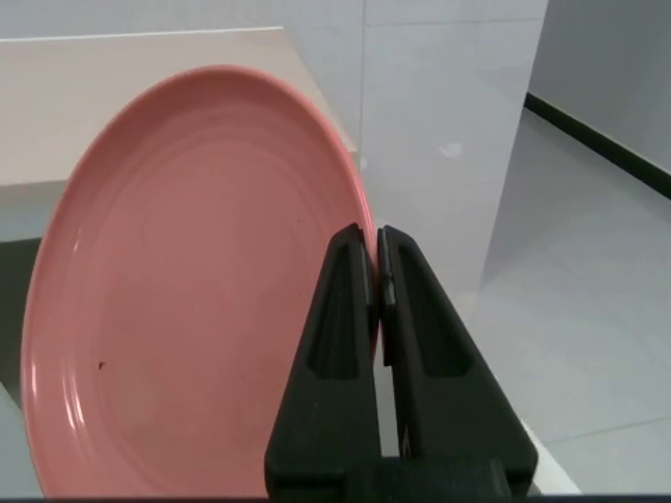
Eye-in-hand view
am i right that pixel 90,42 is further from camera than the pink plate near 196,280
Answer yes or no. Yes.
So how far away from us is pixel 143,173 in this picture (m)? ~0.181 m.
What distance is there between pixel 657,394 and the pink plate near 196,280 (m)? ~1.242 m.
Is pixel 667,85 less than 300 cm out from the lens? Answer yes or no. Yes.
